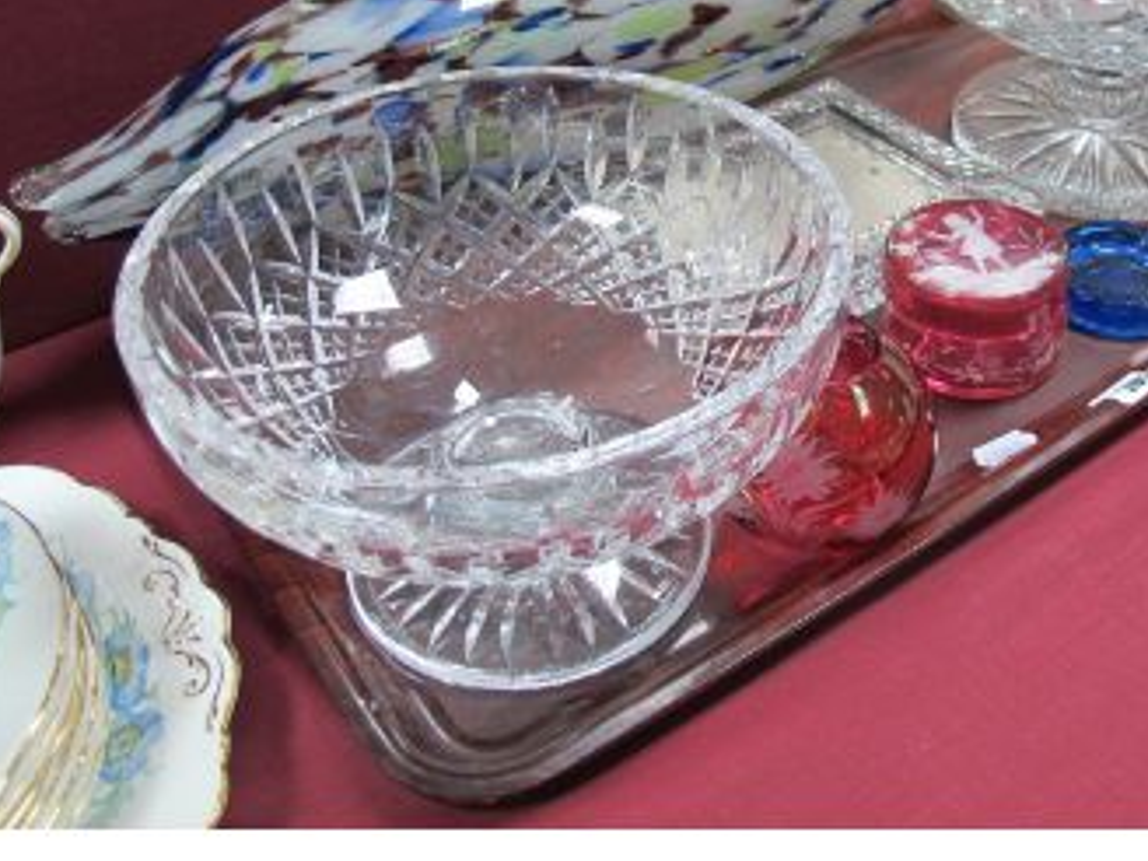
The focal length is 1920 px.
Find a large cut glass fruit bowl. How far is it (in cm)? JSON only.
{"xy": [495, 351], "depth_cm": 72.1}
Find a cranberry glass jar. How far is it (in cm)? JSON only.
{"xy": [852, 453], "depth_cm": 63.9}
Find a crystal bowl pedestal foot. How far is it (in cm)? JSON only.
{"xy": [537, 617], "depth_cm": 61.8}
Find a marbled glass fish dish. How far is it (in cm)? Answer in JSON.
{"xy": [498, 15], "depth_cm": 72.4}
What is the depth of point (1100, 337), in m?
0.74
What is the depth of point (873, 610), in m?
0.64
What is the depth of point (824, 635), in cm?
63.3
